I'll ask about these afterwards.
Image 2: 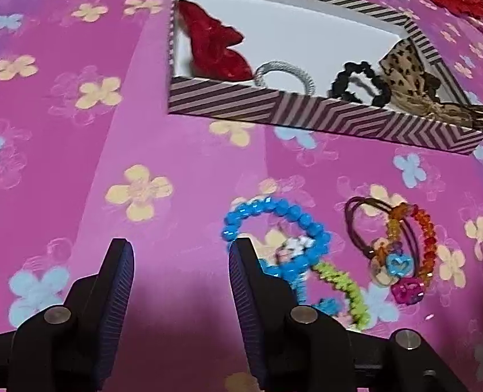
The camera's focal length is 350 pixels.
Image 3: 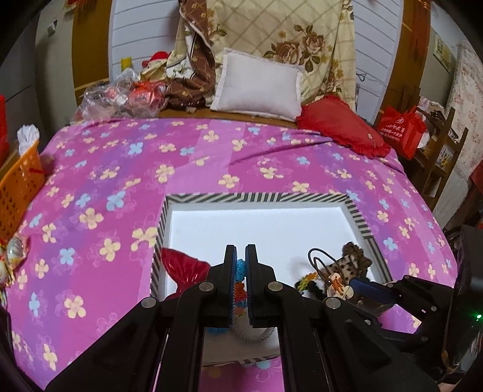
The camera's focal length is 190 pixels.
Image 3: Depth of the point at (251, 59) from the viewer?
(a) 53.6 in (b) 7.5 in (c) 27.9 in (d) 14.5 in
c
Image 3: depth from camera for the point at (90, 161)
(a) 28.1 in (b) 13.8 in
b
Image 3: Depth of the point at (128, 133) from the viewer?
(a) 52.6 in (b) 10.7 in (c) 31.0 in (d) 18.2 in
d
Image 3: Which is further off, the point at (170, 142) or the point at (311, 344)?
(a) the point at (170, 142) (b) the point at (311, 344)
a
